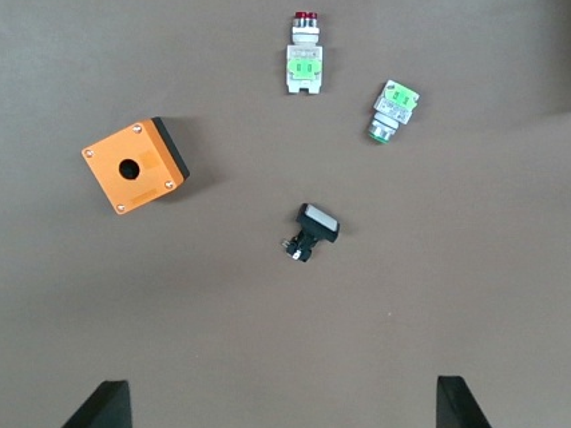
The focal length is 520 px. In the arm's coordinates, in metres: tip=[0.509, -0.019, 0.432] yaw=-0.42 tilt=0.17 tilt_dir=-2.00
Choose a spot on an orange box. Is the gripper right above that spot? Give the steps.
Orange box: pixel (138, 167)
Going straight down, the gripper lands at: (310, 150)
Offset right in the image: about -0.177 m
Offset up in the image: about -0.004 m
Image right, in the arm's axes = (cos(yaw), sin(yaw)) = (cos(-0.42), sin(-0.42)) = (0.913, -0.408)
Image up, in the arm's axes = (-sin(yaw), cos(yaw)) = (0.408, 0.913)
Move = offset right * image right + offset up * image up = -0.177 * (0.913, -0.408) + (-0.004) * (0.408, 0.913) = (-0.163, 0.069) m
New position = tip + move = (0.509, -0.019) + (-0.163, 0.069) = (0.346, 0.050) m
Distance to move = sqrt((-0.163)^2 + 0.069^2) = 0.177 m
Lined up (within 0.02 m)? 0.177 >= 0.02, so no
